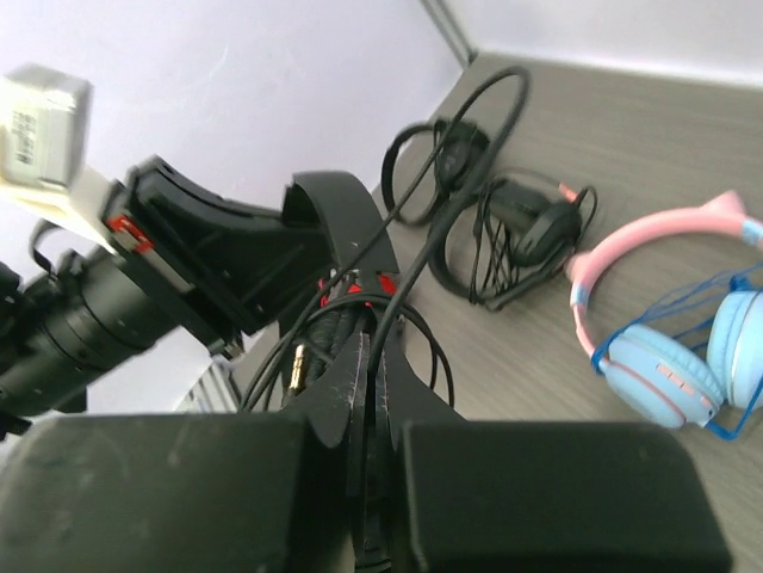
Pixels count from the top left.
Operator: how far from the thin headband at pixel (x=721, y=215) are the gripper tips right now
Robot: Close to 42.2 cm.
Operator: Exercise: find the lateral displacement from the fingertips to the headphones at pixel (x=676, y=388).
Robot: 22.4 cm to the right, approximately.
